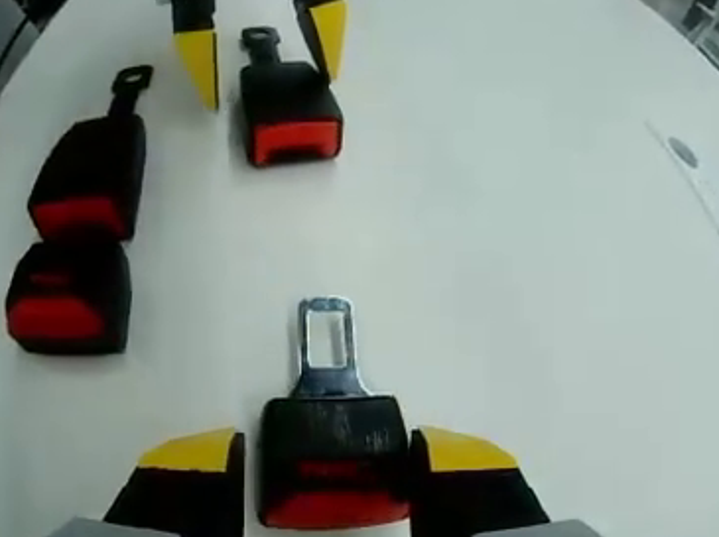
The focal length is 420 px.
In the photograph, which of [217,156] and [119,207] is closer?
[119,207]

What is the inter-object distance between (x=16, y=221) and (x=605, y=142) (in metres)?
0.431

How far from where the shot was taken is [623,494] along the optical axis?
153 mm

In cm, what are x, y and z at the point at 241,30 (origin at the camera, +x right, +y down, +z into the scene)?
(-8.7, -18.5, 27.6)

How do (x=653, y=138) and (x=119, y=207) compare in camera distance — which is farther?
(x=653, y=138)

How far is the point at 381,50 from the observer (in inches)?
12.00

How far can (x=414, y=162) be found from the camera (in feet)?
0.797

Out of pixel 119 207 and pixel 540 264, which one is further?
pixel 540 264

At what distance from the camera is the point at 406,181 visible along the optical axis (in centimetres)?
23.2

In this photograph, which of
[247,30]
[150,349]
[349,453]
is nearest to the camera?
[349,453]

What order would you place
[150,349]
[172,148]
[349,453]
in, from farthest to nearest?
[172,148], [150,349], [349,453]

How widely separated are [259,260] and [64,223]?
0.303 ft

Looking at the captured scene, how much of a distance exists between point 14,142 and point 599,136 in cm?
45.3

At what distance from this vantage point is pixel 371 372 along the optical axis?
0.552 feet

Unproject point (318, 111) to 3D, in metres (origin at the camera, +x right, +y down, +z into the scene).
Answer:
(-0.020, -0.079, 0.199)

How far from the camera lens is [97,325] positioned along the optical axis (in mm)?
133

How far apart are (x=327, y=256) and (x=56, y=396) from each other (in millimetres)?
138

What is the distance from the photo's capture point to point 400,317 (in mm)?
185

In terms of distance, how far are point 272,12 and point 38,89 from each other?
0.209 meters

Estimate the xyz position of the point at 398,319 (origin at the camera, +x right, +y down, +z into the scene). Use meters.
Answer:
(0.018, 0.023, 0.184)

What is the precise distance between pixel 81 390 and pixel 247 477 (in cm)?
7.7

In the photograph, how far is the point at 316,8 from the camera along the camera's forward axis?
19.5 cm

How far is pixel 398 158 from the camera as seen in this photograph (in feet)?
0.795
